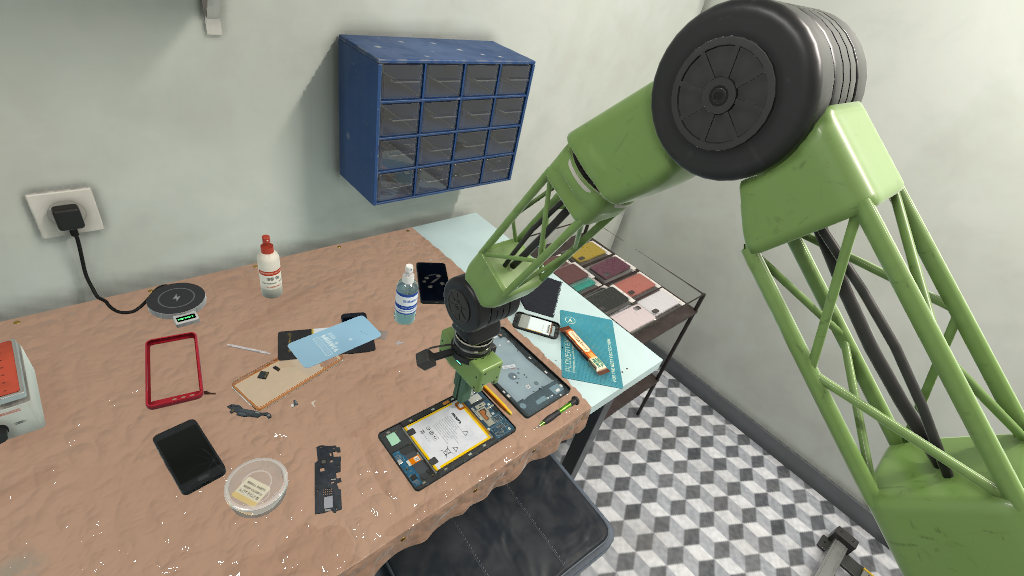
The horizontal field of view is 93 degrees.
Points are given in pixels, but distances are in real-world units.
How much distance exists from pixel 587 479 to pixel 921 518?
1.46m

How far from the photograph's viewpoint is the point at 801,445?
1.87 metres

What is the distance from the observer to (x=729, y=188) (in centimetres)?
180.0

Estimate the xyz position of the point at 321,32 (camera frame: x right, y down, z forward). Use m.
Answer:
(-0.368, -0.493, 0.946)

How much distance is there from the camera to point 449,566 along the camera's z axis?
0.91 meters

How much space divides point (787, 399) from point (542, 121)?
1.38 metres

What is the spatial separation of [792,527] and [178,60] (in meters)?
2.16

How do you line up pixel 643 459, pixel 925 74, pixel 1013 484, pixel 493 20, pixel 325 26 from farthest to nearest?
1. pixel 643 459
2. pixel 925 74
3. pixel 493 20
4. pixel 325 26
5. pixel 1013 484

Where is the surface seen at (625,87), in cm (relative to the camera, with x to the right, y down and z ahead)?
(38.7, -68.3, 166.9)

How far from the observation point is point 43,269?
0.87 meters

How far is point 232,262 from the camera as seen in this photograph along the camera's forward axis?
1095 mm

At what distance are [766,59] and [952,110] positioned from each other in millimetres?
1442

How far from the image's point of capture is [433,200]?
138.6 cm

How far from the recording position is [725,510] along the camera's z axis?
5.633 feet

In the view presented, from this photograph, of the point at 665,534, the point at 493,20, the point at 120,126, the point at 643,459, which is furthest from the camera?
the point at 643,459

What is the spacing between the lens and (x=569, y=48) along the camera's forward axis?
139.7 cm

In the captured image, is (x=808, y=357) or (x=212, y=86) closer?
(x=808, y=357)

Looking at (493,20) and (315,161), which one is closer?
(315,161)

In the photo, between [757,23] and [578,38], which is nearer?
[757,23]

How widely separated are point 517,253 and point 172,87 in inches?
26.74

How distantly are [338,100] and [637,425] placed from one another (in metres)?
1.57

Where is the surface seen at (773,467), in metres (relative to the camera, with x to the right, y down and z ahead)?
(1.021, 0.701, 1.913)

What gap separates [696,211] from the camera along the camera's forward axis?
6.302 ft
